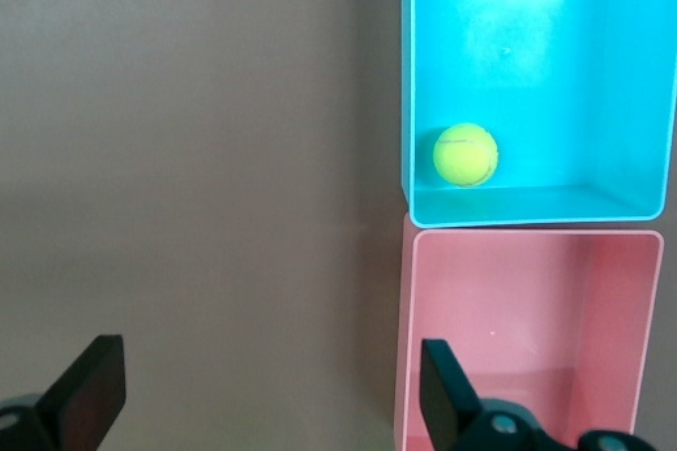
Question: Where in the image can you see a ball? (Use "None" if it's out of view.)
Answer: (465, 154)

